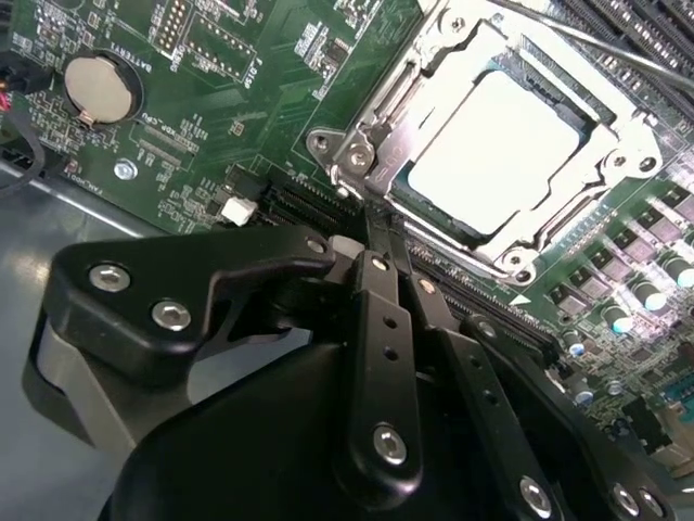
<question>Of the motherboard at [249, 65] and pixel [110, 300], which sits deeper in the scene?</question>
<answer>The motherboard at [249, 65].</answer>
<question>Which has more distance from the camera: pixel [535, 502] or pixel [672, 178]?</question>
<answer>Pixel [672, 178].</answer>
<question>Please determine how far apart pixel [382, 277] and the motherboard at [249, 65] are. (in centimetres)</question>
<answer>7.6 cm.</answer>
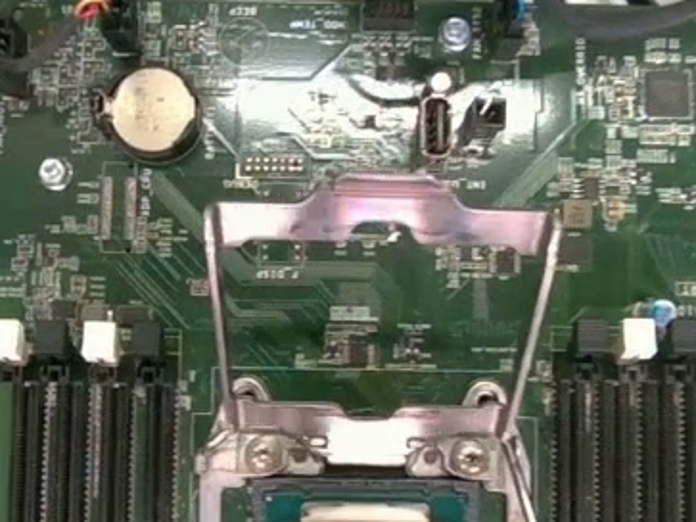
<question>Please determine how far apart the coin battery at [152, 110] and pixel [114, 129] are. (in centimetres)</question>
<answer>1.0 cm.</answer>
